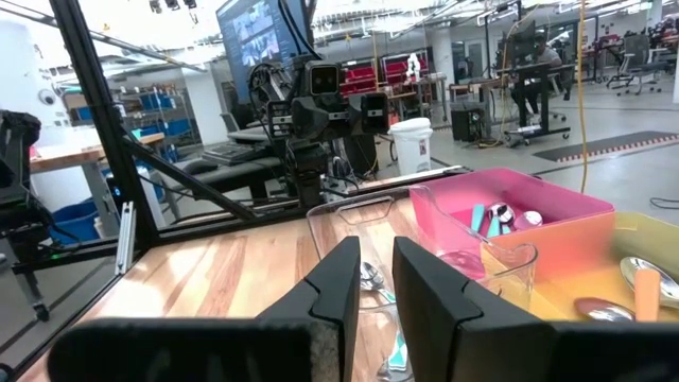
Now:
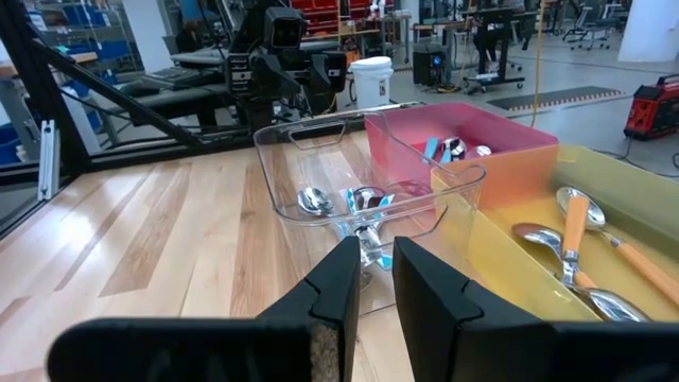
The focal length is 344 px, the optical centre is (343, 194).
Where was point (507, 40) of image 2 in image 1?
[547, 93]
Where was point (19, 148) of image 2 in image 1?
[97, 219]
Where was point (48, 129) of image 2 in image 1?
[127, 210]
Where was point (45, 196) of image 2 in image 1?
[120, 271]
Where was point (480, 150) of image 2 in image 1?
[529, 216]
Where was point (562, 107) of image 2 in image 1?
[617, 155]
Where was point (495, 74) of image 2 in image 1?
[538, 126]
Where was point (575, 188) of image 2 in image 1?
[641, 258]
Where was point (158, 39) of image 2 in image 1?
[216, 117]
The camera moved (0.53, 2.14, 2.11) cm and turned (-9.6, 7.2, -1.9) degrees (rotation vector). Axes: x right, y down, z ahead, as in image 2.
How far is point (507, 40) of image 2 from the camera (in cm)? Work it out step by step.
In image 1: (547, 93)
Lens distortion: small
With the camera's turn undone = (547, 93) rotated by (9.6, -7.2, 1.9) degrees = (507, 42)
Parallax in y = 42 - 40 = 2 px, too small to triangulate
Estimated depth: about 466.8 cm
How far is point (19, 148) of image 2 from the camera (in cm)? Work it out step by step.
In image 1: (97, 219)
Lens distortion: small
With the camera's turn undone = (97, 219) rotated by (9.6, -7.2, 1.9) degrees = (24, 151)
Parallax in x = 24 - 19 = 5 px, too small to triangulate
Estimated depth: about 199.0 cm
